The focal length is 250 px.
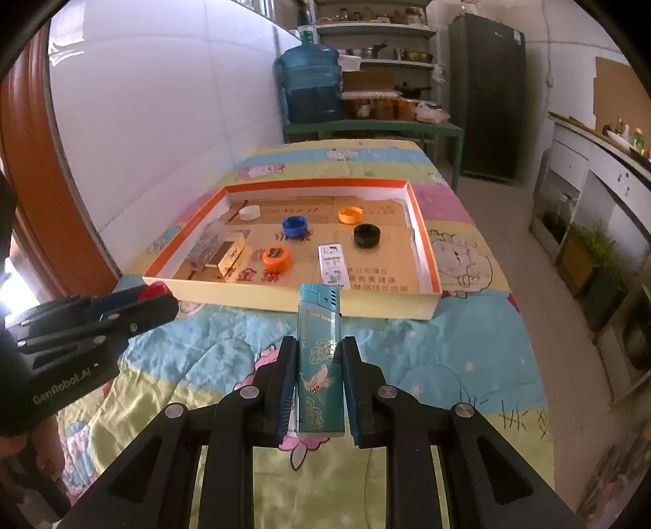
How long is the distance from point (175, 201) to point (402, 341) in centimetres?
45.3

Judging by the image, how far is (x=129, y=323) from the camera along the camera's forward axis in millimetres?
104

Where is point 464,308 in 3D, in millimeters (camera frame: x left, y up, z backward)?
(-132, -27, -205)

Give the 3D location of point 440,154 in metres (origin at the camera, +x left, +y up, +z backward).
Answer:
(-1.126, 1.176, -1.966)

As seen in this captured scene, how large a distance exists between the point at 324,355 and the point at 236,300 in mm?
133

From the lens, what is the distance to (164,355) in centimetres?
19.5

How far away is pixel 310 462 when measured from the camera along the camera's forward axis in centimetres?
12.9

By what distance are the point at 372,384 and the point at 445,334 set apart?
0.137 meters

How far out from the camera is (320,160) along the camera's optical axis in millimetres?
536

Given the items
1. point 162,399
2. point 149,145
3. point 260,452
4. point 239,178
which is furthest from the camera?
point 239,178

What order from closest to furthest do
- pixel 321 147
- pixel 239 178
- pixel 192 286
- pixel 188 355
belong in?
pixel 188 355 < pixel 192 286 < pixel 239 178 < pixel 321 147

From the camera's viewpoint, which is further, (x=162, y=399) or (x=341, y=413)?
(x=162, y=399)

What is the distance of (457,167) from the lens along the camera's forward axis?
38.13 inches

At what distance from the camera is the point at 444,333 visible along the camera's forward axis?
0.189 metres

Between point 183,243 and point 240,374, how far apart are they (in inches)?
8.20

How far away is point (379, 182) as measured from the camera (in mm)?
347

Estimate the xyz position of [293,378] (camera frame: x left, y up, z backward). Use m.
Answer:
(0.012, -0.043, -0.102)

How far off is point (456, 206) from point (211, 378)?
392 millimetres

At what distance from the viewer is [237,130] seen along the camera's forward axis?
0.607 metres

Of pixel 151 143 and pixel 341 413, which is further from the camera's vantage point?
pixel 151 143

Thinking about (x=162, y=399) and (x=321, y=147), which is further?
(x=321, y=147)

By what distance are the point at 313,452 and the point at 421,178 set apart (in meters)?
0.468

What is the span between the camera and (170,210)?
396 mm
